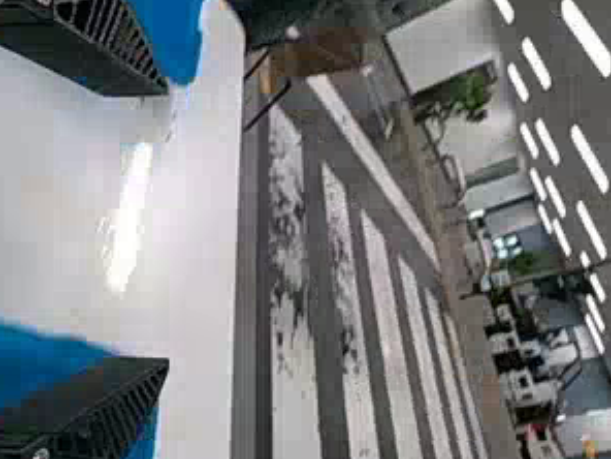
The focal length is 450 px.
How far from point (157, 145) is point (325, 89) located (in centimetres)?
394.5

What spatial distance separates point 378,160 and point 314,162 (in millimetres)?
1859

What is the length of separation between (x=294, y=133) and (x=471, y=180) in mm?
5238

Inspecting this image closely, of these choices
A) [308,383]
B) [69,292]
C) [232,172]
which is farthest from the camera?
[308,383]

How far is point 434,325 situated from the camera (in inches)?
193.05

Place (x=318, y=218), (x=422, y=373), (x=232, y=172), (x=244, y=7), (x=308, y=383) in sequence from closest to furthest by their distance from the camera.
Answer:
(x=232, y=172), (x=244, y=7), (x=308, y=383), (x=318, y=218), (x=422, y=373)

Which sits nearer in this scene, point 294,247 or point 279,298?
point 279,298

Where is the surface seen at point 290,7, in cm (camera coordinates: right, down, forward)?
(-5.0, -73.7, 147.6)

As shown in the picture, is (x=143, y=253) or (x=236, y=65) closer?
(x=143, y=253)

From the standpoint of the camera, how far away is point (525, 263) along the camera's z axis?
23.648 feet

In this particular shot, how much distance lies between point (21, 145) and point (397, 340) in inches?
137.79

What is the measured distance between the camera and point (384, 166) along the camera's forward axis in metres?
5.086

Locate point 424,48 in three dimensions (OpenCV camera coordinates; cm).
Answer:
(193.8, -294.9, 714.2)

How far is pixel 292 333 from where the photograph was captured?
2.235 m

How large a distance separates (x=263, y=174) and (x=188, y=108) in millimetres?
1912

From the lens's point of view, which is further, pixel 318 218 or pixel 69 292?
pixel 318 218

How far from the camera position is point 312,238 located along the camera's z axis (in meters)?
2.843

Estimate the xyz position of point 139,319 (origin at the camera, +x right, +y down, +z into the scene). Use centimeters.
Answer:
(-15.4, 8.3, 42.6)

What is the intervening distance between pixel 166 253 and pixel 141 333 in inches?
3.80

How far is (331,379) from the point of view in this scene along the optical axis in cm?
244.7

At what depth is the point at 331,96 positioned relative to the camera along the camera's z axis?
436.1 centimetres

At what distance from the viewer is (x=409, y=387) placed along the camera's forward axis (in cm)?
350.7

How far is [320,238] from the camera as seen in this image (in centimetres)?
295.7
